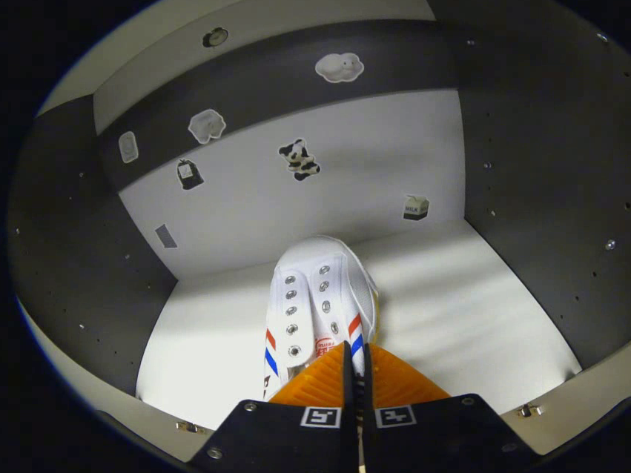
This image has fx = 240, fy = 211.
(1) Can you measure the point at (x=497, y=171) to the point at (x=354, y=147)?
[a] 3.6 centimetres [b] 16.7 centimetres [c] 7.8 centimetres [d] 1.7 centimetres
Solution: b
(2) Estimate depth: the point at (x=478, y=297).
[a] 19.4 centimetres [b] 46.5 centimetres [c] 30.0 centimetres [d] 71.9 centimetres
Solution: a
(3) Using depth, how far is the point at (x=234, y=93) from the point at (x=290, y=328)?
[a] 16.4 centimetres [b] 77.7 centimetres [c] 46.2 centimetres [d] 27.5 centimetres
Solution: d
(4) Which one is more distant from the lens: the point at (x=351, y=387) or the point at (x=354, y=147)?
[a] the point at (x=351, y=387) [b] the point at (x=354, y=147)
Solution: b
(5) Which lies at the greater depth: the point at (x=234, y=93) or the point at (x=290, y=328)?
[a] the point at (x=290, y=328) [b] the point at (x=234, y=93)
Solution: b
